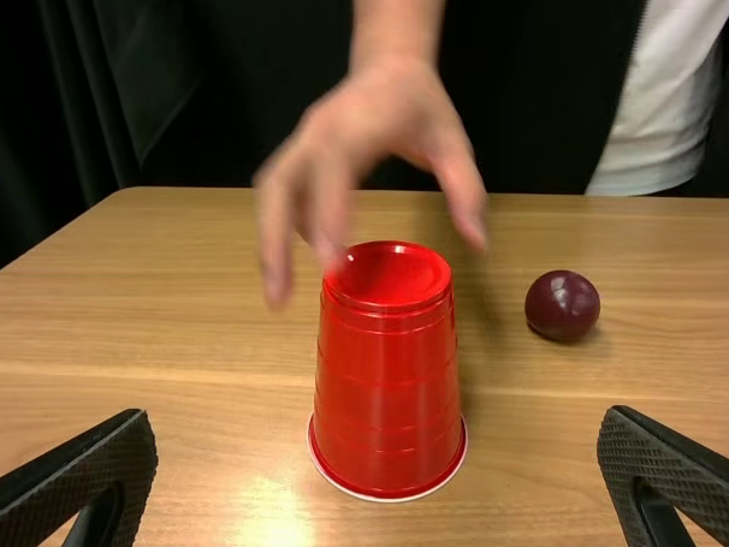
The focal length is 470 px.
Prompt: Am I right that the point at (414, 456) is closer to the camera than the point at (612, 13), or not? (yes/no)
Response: Yes

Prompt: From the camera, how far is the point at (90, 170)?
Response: ~68.9 cm

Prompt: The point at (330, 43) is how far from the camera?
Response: ~58.0 cm

